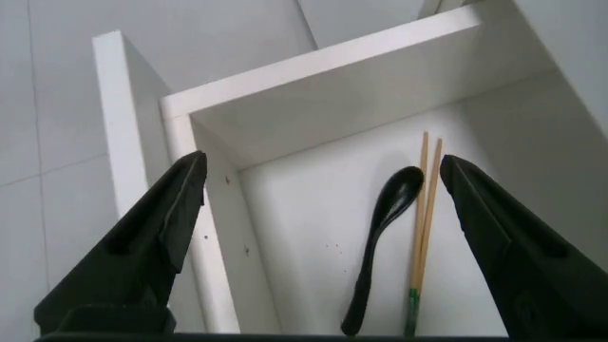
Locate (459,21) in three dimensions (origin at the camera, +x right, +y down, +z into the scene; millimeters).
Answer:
(108, -103, 215)

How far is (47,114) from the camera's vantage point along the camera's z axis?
859mm

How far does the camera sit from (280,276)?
1.034 feet

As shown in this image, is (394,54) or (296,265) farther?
(296,265)

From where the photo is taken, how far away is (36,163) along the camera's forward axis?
814 mm

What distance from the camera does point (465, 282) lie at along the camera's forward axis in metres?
0.311

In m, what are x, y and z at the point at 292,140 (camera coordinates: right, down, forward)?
(-0.011, -0.029, 0.307)

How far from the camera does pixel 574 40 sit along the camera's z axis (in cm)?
15.3

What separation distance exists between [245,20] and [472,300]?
0.894 meters

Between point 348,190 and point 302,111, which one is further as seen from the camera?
point 348,190

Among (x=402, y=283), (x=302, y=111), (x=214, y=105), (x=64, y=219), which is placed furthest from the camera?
(x=64, y=219)

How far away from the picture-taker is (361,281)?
0.301 meters

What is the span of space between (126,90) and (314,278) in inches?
9.24

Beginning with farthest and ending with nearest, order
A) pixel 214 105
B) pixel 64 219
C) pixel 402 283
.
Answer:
pixel 64 219 → pixel 402 283 → pixel 214 105

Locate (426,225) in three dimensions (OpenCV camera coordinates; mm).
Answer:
(128, 58, 323)

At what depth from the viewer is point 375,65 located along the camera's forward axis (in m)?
0.223

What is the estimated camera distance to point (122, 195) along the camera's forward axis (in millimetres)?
173

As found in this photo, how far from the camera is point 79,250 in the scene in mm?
759

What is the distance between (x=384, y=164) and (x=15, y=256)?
925mm

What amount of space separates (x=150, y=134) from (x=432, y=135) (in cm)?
28.0

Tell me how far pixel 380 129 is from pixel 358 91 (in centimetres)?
10.2

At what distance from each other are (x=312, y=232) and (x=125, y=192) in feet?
0.650

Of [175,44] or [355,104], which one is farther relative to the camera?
[175,44]
